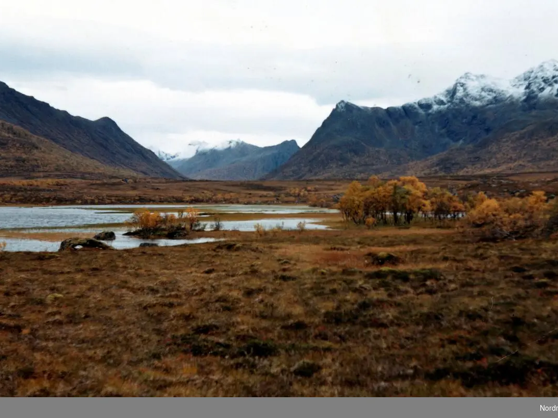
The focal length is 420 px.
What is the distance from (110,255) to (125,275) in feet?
44.8

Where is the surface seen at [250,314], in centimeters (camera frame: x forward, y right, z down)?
(2242, -154, 567)

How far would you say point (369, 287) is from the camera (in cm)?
2742

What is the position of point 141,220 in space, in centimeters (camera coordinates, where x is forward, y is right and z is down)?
(7539, -2455, 211)

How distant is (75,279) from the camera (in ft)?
108

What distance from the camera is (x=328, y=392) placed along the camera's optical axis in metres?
12.3

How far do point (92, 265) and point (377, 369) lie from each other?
1311 inches

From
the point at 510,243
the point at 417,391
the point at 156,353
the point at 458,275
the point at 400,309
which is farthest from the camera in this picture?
the point at 510,243

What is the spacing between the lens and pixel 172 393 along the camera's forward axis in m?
12.5

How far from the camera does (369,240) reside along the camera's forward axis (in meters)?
60.2

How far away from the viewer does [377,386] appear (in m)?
12.5

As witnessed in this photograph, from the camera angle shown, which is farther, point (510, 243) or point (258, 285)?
point (510, 243)

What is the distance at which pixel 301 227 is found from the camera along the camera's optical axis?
76858 mm

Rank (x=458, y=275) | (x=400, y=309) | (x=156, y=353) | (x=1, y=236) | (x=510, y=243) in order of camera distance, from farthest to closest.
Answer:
(x=1, y=236)
(x=510, y=243)
(x=458, y=275)
(x=400, y=309)
(x=156, y=353)

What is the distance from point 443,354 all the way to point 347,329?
16.3 feet

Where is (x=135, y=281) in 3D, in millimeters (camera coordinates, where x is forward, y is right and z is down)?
(32175, -10951, 5540)

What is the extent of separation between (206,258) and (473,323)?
30946mm

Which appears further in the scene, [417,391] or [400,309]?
[400,309]

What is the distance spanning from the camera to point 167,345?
17.7 m

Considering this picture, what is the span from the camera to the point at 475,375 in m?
12.9

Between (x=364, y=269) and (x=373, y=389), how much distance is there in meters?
22.9

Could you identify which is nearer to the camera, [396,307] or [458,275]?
[396,307]

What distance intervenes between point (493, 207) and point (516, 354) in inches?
2529
